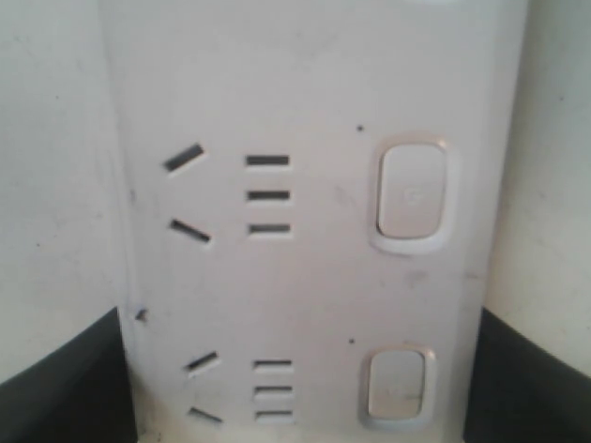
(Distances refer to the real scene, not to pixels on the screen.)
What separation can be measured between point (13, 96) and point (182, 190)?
2.11 inches

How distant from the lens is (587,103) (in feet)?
0.296

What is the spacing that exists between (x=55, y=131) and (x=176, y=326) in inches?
2.03

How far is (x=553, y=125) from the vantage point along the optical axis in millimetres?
92

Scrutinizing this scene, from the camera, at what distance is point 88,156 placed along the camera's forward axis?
96 mm

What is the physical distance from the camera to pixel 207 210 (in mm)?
64

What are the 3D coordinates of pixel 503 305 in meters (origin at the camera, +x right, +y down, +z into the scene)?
(0.047, 0.019, 0.107)

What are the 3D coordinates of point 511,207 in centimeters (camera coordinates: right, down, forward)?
(4.5, -0.3, 9.8)

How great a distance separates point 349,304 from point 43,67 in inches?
2.90

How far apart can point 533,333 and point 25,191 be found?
0.117 m

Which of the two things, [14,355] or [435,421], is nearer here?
[435,421]

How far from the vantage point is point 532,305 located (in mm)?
107

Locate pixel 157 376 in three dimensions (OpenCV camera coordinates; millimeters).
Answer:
(-22, 25, 76)

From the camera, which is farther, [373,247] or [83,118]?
[83,118]

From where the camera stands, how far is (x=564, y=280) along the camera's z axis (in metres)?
0.104

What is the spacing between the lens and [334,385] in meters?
0.075

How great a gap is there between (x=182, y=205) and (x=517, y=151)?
6.8 cm

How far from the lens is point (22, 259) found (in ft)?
0.344

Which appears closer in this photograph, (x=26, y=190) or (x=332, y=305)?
(x=332, y=305)

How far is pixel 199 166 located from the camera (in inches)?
2.44

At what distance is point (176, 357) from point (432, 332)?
0.039 meters
